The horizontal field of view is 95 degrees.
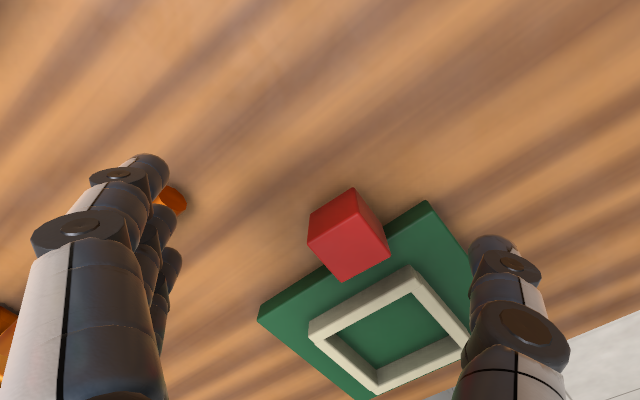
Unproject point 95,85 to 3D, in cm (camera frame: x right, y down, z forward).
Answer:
(-13.3, -6.8, 17.5)

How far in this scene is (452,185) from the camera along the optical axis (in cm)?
19.8

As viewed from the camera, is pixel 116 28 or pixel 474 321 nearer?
pixel 474 321

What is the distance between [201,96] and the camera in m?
0.18

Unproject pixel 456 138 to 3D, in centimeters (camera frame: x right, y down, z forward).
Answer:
(8.5, -3.8, 18.4)

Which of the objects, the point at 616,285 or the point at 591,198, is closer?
the point at 591,198

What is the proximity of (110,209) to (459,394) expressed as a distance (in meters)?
0.10

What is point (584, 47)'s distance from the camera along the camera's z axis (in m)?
0.16

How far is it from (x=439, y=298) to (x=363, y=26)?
0.18 metres

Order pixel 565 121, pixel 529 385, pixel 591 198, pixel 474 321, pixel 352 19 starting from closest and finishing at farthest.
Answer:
pixel 529 385 < pixel 474 321 < pixel 352 19 < pixel 565 121 < pixel 591 198

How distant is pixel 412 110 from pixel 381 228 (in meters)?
0.08

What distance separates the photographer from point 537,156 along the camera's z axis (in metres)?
0.19

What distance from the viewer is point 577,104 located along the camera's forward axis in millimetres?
174

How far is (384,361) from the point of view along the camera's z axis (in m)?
0.25

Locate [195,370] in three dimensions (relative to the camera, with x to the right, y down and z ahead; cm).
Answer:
(-12.3, 16.8, 29.1)

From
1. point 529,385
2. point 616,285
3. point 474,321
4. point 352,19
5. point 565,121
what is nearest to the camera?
point 529,385

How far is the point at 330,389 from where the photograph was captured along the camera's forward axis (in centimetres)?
30.0

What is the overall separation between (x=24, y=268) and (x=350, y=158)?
0.28 m

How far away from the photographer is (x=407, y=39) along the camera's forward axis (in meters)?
0.16

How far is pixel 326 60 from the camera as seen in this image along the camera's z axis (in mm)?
166

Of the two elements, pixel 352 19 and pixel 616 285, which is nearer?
pixel 352 19

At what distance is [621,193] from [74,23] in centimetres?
35.0

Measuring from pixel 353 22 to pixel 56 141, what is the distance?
7.85 inches
